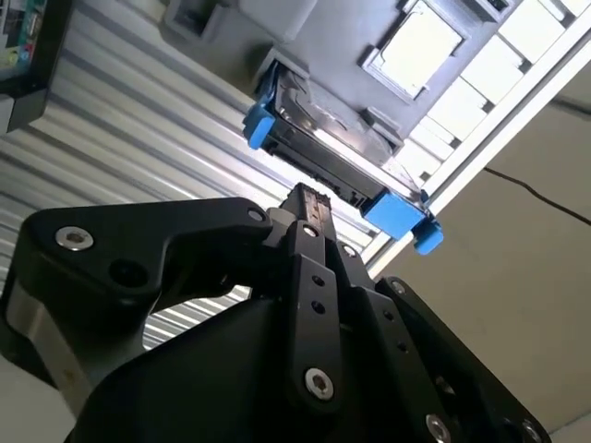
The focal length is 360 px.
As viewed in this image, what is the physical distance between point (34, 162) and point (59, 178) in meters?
0.02

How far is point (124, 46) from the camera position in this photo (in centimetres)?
28.6

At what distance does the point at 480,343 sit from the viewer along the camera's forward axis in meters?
1.76

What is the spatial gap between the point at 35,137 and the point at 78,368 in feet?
1.13

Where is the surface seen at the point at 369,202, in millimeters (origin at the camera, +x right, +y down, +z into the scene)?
(38, -11, 190)

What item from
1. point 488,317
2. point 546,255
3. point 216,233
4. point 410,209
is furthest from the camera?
point 488,317

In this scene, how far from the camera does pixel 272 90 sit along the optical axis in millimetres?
204

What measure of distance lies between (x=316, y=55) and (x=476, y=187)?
1.17 meters

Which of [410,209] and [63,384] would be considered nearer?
[63,384]

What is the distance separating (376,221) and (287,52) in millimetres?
168

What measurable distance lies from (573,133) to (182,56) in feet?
4.35

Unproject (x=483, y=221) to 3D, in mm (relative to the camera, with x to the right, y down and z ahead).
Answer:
(702, -10, 1358)

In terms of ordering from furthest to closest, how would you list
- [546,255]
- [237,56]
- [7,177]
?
[546,255]
[7,177]
[237,56]

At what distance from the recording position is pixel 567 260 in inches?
57.79

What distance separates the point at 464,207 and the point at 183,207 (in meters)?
1.39

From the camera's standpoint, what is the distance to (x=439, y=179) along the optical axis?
0.36m

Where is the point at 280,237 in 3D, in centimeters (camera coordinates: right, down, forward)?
(-0.5, 0.4, 11.2)

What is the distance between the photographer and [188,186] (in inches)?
13.94

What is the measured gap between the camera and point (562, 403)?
2044 millimetres

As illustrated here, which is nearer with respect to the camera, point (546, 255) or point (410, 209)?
point (410, 209)

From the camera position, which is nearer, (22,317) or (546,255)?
(22,317)

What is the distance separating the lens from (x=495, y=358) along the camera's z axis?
182.8cm

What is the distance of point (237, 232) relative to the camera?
0.322 ft
